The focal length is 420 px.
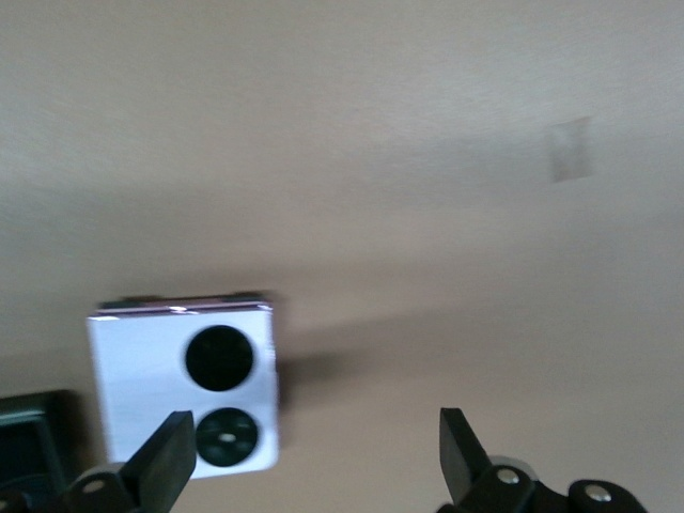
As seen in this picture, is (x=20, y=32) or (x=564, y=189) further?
(x=564, y=189)

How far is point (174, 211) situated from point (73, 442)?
12.3cm

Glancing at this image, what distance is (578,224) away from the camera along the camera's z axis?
217 mm

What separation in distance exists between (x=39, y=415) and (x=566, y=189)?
27.0 centimetres

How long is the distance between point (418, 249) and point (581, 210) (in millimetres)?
91

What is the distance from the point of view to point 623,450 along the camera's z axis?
0.258 meters

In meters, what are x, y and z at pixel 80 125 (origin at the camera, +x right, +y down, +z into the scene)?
(-0.108, -0.055, 0.167)

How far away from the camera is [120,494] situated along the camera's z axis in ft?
0.329

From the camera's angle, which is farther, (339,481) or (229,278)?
(339,481)

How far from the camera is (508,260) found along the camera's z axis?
8.44 inches

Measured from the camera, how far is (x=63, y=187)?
0.171m

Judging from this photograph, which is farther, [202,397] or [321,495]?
[321,495]

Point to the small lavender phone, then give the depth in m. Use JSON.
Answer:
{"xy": [181, 384], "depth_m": 0.185}

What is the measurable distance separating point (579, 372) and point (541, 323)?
43mm

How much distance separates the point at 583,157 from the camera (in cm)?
20.9

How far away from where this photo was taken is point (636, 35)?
0.200 metres

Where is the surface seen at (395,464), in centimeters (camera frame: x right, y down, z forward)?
(2.8, 11.3, 23.0)

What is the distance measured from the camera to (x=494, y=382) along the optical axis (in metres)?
0.229
